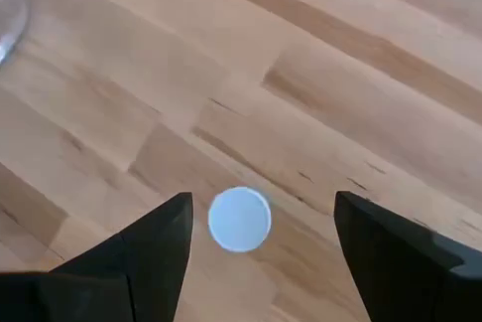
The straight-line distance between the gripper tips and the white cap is 0.02 m.
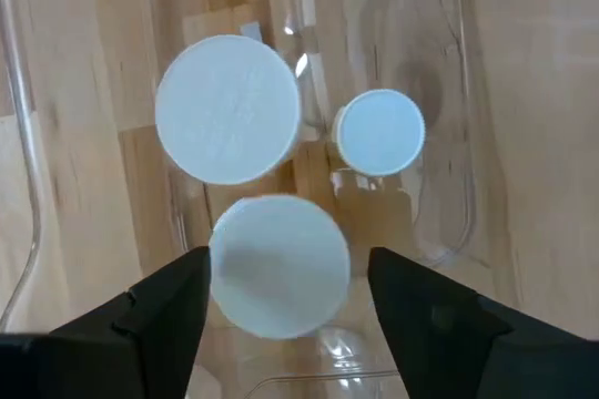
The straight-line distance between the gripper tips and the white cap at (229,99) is 0.05 m.
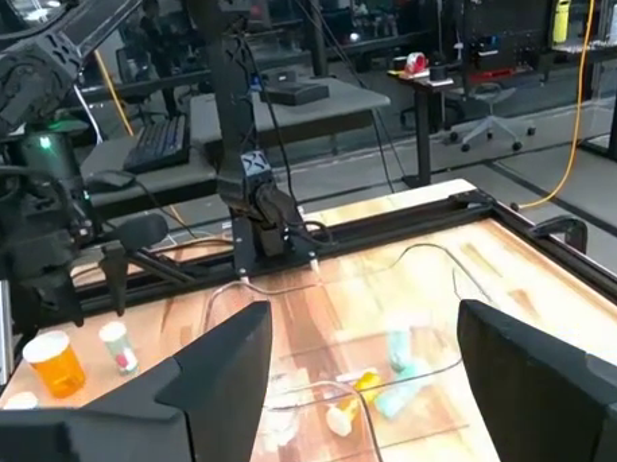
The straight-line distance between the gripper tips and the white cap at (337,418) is 0.33 m.
